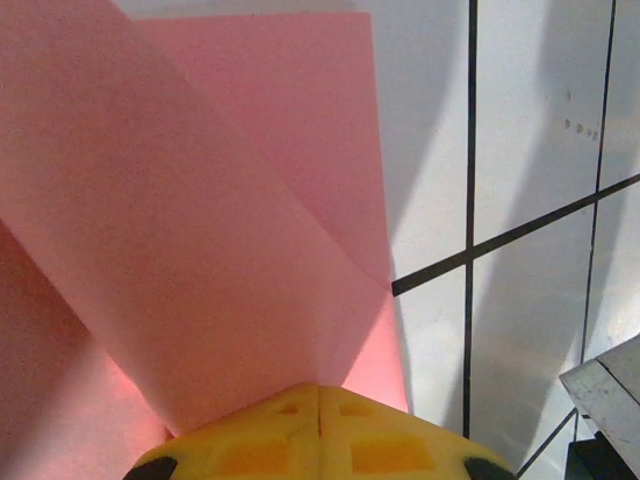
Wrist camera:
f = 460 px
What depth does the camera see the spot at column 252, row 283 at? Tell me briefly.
Estimated at 7.8 cm.
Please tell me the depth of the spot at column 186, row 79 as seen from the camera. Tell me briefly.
Its depth is about 6.6 cm.
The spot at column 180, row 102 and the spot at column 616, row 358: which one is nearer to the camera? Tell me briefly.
Pretty sure it's the spot at column 180, row 102.
